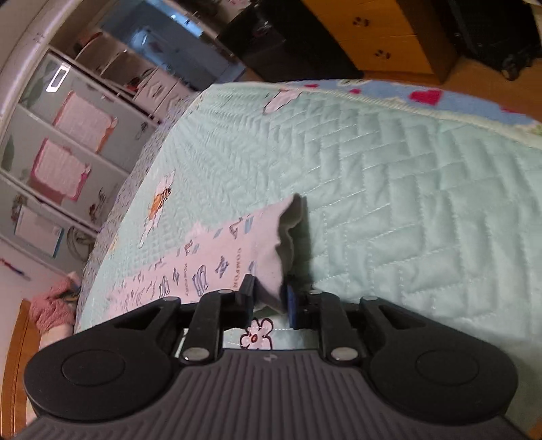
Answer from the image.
please estimate depth for the wardrobe at (68,135)
Round it.
Answer: It's roughly 172 cm from the lens.
Estimate, in the real 3D scene, the distance from the bed at (406,202) to the wardrobe at (68,135). Round it.
Answer: The distance is about 270 cm.
Can you tell how far the bed at (406,202) is from the camera? Round it.
Answer: Approximately 11 cm.
What's the depth to point (78,141)? Round it.
Answer: It's roughly 180 cm from the lens.
Give me the range from the camera to point (221,216). Round it.
Answer: Somewhere near 23 cm.
How far is point (76,233) from me, looking through this camera? Round it.
Answer: The camera is 211 cm from point (76,233).
